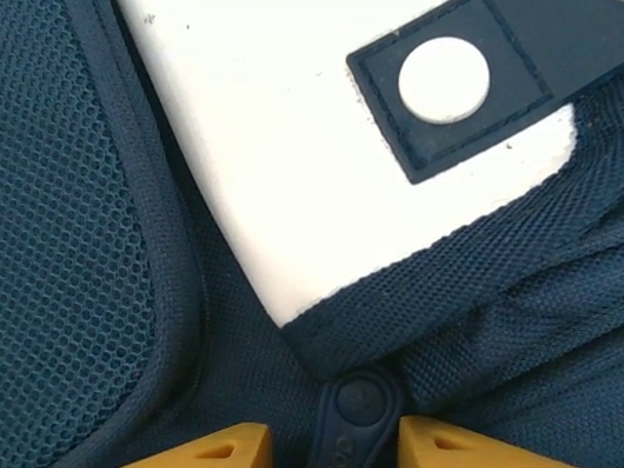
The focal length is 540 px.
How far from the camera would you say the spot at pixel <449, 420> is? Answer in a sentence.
Looking through the camera, the spot at pixel <449, 420> is about 0.087 metres away.
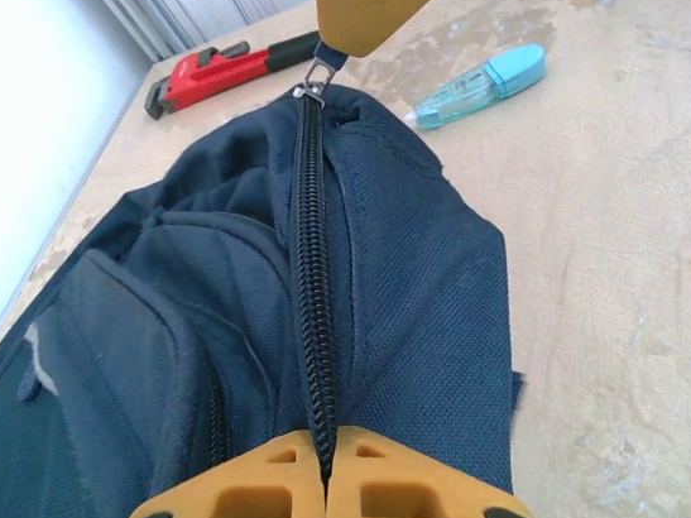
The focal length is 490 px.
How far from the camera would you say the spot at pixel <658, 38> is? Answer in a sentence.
Looking through the camera, the spot at pixel <658, 38> is about 0.304 metres away.
